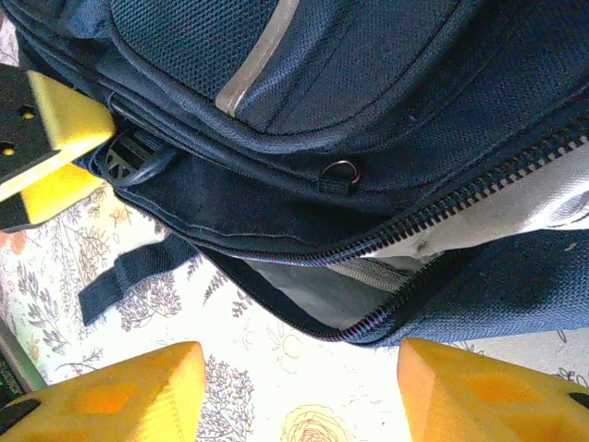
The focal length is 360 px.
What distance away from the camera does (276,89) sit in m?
0.106

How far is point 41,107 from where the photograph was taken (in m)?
0.151

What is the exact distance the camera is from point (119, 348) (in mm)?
231

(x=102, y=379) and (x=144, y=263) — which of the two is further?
(x=144, y=263)

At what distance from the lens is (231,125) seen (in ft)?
0.368

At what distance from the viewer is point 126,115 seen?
0.167m

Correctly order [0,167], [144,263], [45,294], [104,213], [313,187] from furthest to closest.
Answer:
[45,294]
[104,213]
[144,263]
[0,167]
[313,187]

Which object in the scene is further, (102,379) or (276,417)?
(276,417)

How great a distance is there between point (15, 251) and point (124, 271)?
6.75 inches

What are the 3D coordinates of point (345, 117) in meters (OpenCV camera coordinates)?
(0.014, -0.029, 0.100)

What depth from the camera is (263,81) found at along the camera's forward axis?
10.7 cm

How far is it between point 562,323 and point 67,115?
0.658 ft

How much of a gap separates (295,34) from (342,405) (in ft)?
0.458

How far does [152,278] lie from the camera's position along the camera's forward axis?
0.724ft

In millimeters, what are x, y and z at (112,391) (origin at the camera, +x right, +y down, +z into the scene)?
(-36, 34, 71)

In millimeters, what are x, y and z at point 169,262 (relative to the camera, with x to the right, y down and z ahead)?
(-73, 24, 212)

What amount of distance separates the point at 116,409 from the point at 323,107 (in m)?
0.088

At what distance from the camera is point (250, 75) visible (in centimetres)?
10.8

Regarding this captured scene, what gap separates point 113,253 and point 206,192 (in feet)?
0.436

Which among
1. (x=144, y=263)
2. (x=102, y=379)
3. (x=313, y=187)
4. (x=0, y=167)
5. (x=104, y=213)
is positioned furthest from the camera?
(x=104, y=213)

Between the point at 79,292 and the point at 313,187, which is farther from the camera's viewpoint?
the point at 79,292

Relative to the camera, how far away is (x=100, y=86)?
0.579ft

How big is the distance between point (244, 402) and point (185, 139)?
12.7 centimetres
